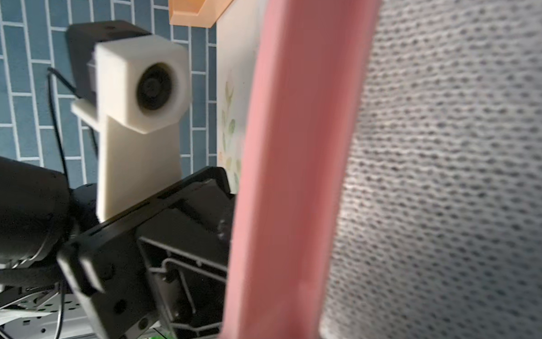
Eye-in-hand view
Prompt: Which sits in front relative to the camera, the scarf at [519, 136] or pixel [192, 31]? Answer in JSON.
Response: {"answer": "scarf at [519, 136]"}

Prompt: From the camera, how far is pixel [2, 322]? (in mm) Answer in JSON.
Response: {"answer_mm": 324}

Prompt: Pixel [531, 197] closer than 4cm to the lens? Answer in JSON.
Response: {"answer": false}

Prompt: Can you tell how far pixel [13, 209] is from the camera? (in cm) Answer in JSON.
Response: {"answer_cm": 15.1}

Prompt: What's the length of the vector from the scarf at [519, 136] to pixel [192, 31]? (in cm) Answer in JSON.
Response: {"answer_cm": 74.1}

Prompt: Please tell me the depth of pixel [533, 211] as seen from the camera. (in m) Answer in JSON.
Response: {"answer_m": 0.070}

